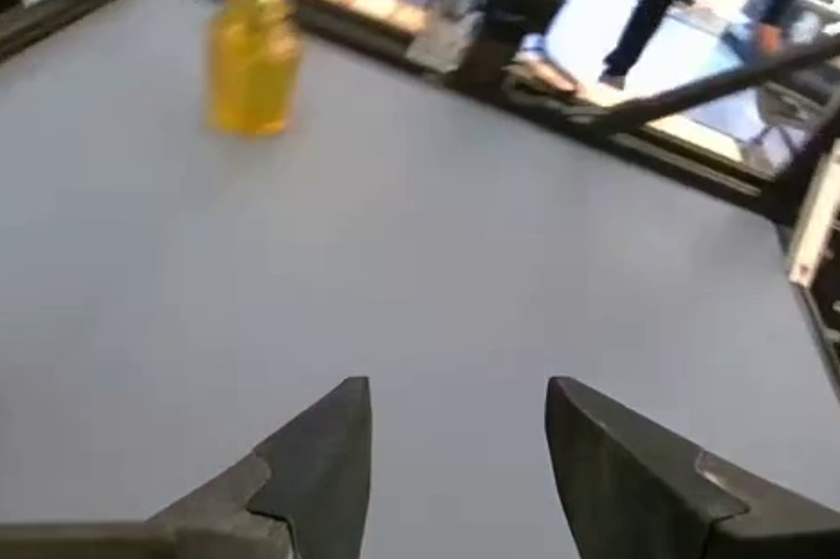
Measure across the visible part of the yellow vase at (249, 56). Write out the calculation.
True size ≈ 6.7 cm
Edge pixels: (207, 56), (297, 58)
Apparent size = √((297 - 207)² + (58 - 56)²) = 90 px
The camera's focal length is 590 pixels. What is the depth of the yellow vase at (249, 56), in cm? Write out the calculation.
Distance = focal length × true size / apparent size = 590 × 6.7 / 90 = 43.9 cm
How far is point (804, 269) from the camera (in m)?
0.596
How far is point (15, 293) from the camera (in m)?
0.323
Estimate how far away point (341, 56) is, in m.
0.611
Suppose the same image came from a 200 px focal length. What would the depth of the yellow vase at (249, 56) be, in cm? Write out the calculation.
Distance = focal length × true size / apparent size = 200 × 6.7 / 90 = 14.9 cm
